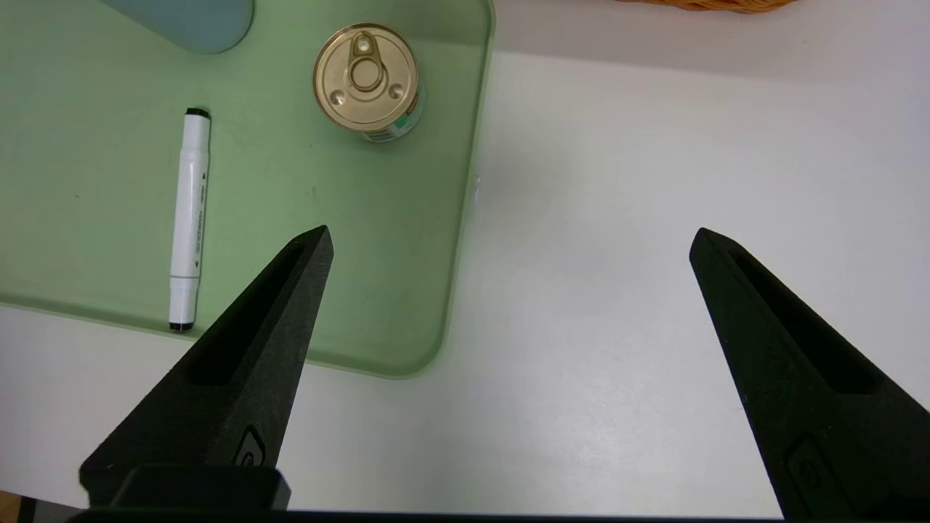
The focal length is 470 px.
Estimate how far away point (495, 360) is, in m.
0.314
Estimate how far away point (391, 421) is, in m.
0.321
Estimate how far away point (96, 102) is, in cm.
34.6
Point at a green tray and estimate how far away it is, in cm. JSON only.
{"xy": [102, 86], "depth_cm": 34.5}
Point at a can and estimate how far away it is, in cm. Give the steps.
Location: (369, 91)
Edge pixels: (346, 128), (398, 34)
Size in pixels = sqrt((398 - 346)^2 + (128 - 34)^2) = 107 px
Actual size: about 6.4 cm
Distance from the camera = focal length * actual size / size in pixels = 470 * 6.4 / 107 = 28.1 cm
